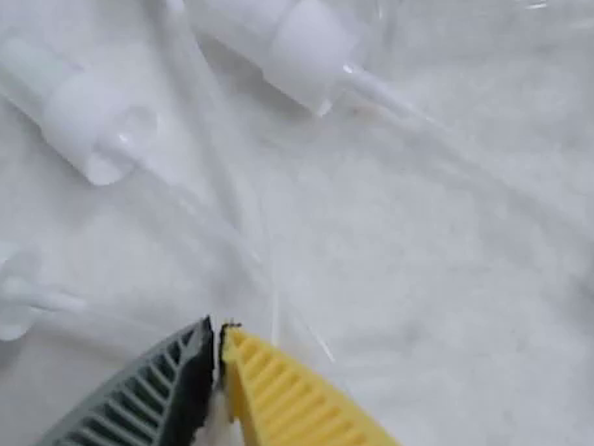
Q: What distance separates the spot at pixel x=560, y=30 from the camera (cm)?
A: 14.8
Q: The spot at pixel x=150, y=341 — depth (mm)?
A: 145
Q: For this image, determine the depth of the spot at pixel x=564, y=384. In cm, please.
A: 13.3
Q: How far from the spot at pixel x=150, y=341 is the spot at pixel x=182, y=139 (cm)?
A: 5.3
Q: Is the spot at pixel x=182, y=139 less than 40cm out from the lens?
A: Yep
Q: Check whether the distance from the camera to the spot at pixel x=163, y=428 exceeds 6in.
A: Nope
